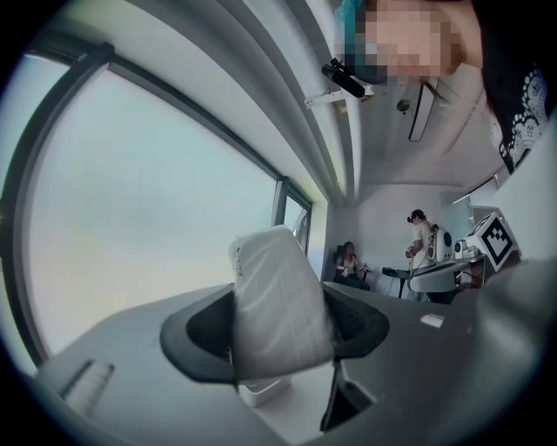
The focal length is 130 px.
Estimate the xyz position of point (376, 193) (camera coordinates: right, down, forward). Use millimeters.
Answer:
(2121, -581, 2466)

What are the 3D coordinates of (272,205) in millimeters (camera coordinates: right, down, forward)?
(-68, -160, 1364)

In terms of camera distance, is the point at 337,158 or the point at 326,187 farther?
the point at 326,187

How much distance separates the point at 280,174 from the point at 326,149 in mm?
531

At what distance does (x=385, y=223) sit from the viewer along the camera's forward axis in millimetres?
2259

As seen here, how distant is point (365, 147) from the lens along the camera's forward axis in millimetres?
2458

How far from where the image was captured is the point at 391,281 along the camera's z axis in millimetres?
1969

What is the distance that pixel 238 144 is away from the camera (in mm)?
826

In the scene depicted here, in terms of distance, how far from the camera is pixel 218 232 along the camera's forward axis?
0.809 m

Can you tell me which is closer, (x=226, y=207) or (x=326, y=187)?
(x=226, y=207)

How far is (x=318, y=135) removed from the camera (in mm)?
1002

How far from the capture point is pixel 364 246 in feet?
7.816

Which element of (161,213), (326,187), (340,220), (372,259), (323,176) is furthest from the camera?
(340,220)

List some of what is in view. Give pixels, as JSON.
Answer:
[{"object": "packet", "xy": [278, 305]}]

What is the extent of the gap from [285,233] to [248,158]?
1066 millimetres

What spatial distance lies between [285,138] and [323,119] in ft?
1.078

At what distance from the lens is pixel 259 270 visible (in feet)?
0.316

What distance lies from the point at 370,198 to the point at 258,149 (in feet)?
8.739
